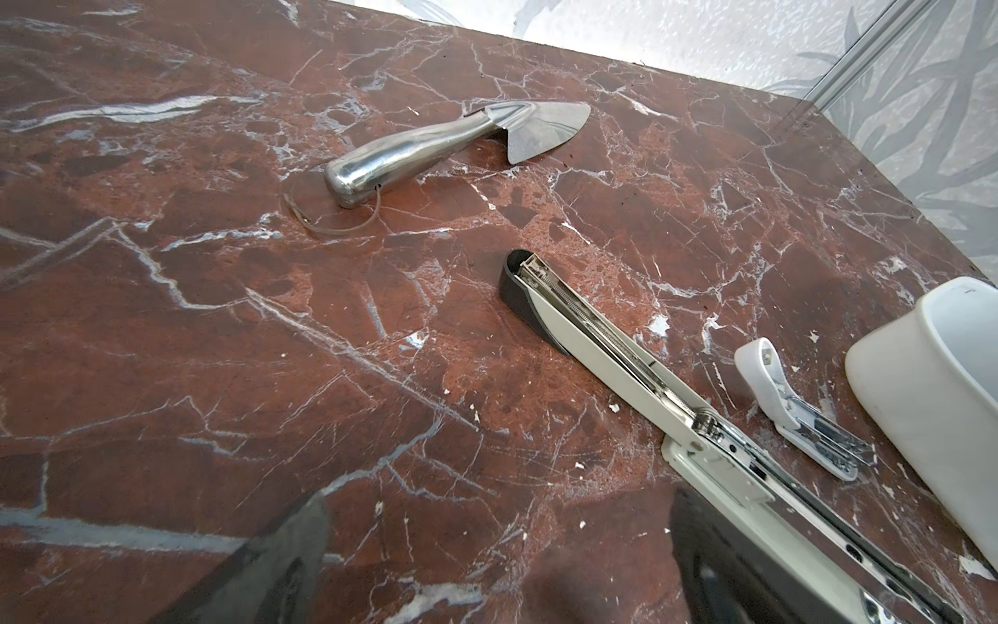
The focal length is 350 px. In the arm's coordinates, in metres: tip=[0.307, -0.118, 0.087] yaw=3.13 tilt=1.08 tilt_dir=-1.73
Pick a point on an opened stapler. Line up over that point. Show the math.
Opened stapler: pixel (593, 328)
Going straight down, the gripper lands at: (447, 534)
Error right in the picture ≈ 0.076 m
Error up in the picture ≈ 0.097 m
Picture right, in the arm's axes = (cos(yaw), sin(yaw)) = (cos(3.13), sin(3.13)) = (-1.000, 0.012)
Picture up, in the arm's axes = (-sin(yaw), cos(yaw)) = (-0.012, -1.000)
Move = error right * picture right + error up * picture up = 0.076 * (-1.000, 0.012) + 0.097 * (-0.012, -1.000) = (-0.077, -0.096) m
Goal = tip + move = (0.307, -0.118) + (-0.077, -0.096) = (0.230, -0.214) m
Length of the move = sqrt((-0.077)^2 + (-0.096)^2) = 0.123 m
Lined up already (within 0.02 m)? 0.123 >= 0.02, so no
